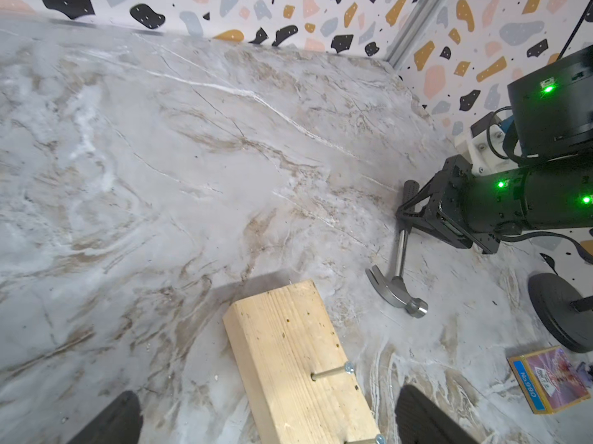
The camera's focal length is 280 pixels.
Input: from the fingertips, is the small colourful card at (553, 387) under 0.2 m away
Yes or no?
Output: No.
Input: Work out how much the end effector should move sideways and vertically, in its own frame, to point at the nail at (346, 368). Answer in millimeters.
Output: 63 right / 97 down
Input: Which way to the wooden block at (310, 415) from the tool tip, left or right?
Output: right
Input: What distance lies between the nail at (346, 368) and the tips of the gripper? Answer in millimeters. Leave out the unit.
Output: 150
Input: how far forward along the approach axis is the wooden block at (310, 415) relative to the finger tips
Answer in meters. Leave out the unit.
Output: 0.067
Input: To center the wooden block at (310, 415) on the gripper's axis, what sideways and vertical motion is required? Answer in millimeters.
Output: 31 right / 109 down
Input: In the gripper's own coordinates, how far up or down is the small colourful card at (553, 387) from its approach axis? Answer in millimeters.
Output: 202 down
